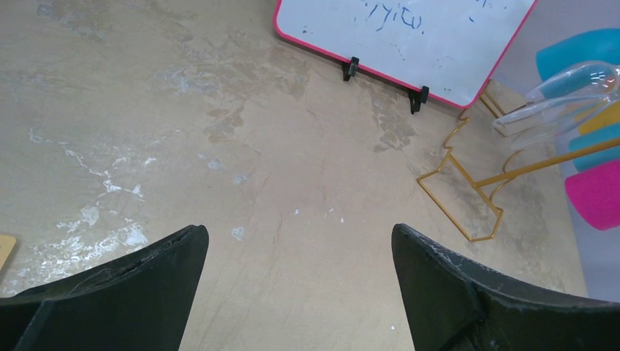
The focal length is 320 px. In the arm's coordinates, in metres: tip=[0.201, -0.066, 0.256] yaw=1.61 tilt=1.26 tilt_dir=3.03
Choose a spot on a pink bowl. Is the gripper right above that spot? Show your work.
Pink bowl: pixel (593, 186)
Going straight down, the gripper lands at: (212, 276)
Error right in the image: about 0.431 m
Error up in the image: about 0.111 m
Image right, in the arm's axes = (cos(yaw), sin(yaw)) = (cos(1.61), sin(1.61)) = (-0.039, 0.999)
Image up, in the arm's axes = (-sin(yaw), cos(yaw)) = (-0.999, -0.039)
Move = error right * image right + error up * image up = 0.431 * (-0.039, 0.999) + 0.111 * (-0.999, -0.039) = (-0.128, 0.426) m
Goal = tip + move = (0.201, -0.066) + (-0.128, 0.426) = (0.073, 0.360) m
Distance to move = sqrt((-0.128)^2 + 0.426^2) = 0.445 m
Lined up (within 0.02 m)? 0.445 >= 0.02, so no
